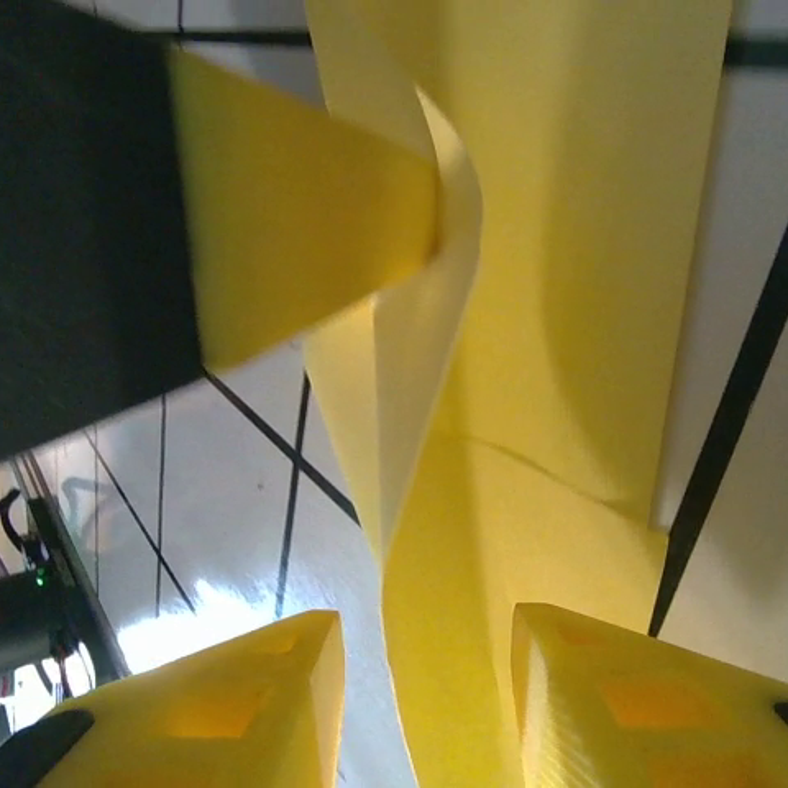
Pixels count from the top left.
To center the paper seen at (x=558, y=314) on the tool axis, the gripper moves 2.1 centimeters right and 3.9 centimeters up.
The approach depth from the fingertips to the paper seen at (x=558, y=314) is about 2.9 centimeters.
